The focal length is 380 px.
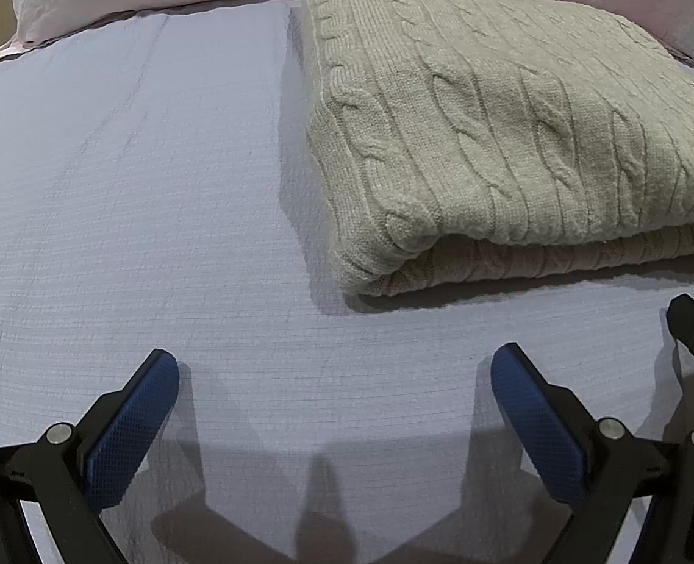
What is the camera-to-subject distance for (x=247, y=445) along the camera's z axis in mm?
108

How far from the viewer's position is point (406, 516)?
0.10m

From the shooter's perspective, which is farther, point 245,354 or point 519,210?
point 245,354

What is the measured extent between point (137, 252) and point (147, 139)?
70 mm

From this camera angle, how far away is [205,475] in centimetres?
10.2

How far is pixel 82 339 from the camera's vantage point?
12.0cm

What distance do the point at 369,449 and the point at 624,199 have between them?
0.381ft

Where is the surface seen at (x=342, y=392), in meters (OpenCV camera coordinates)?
(-0.001, 0.035, 0.117)

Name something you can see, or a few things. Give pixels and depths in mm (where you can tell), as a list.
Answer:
- beige cable-knit sweater (520, 123)
- lavender bed sheet (92, 190): 152 mm

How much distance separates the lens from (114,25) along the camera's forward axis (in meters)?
0.22

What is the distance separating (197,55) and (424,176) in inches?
7.53

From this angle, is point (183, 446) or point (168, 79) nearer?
point (183, 446)

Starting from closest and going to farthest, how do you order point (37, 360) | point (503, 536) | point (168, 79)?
point (503, 536) → point (37, 360) → point (168, 79)

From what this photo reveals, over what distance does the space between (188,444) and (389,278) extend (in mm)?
85

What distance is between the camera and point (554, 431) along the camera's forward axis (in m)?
0.07

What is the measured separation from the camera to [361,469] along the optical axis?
10.6 centimetres

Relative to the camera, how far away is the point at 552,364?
119 millimetres

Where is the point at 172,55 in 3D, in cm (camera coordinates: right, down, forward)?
(-11.6, -14.9, 19.8)
